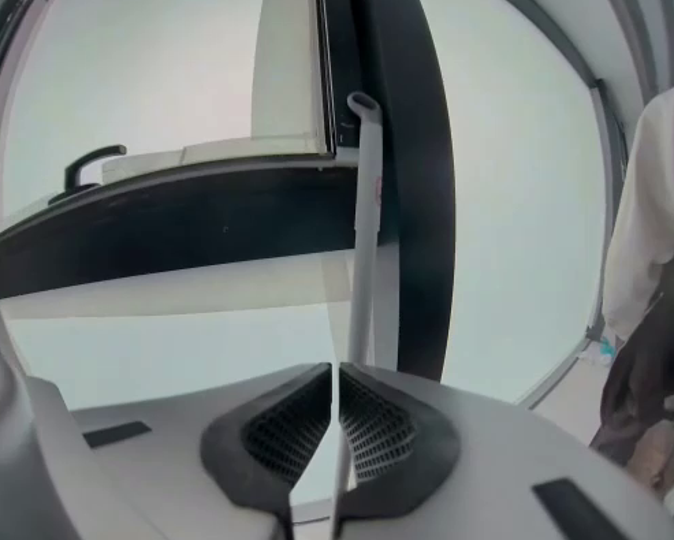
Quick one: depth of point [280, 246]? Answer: 8.2 inches, roughly.
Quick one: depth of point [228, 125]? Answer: 8.9 inches, roughly.
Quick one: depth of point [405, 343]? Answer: 8.6 inches, roughly.
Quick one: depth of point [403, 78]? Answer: 6.0 inches, roughly.
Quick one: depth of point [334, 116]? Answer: 7.1 inches, roughly.
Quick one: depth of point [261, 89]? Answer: 8.8 inches, roughly.
